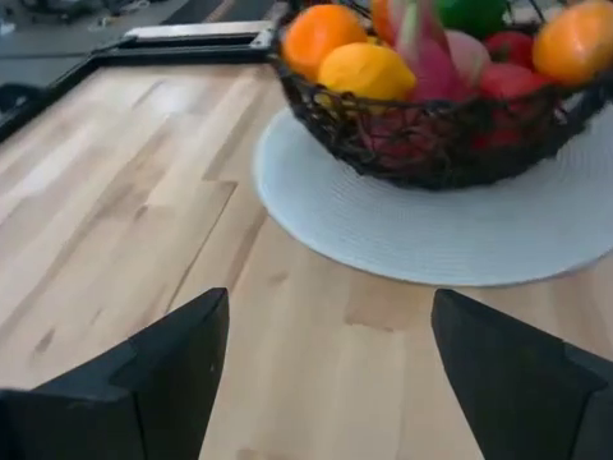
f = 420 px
Q: Would pushing the red fruit at pixel 508,44 toward the gripper mean moving it leftward in the camera's view?
1) no 2) yes
A: 2) yes
Q: If objects are stored in an array ordered by image column, with index 0 at the left, which gets the last index: the yellow fruit at pixel 363,69 or the red fruit at pixel 508,44?
1) the yellow fruit 2) the red fruit
A: 2) the red fruit
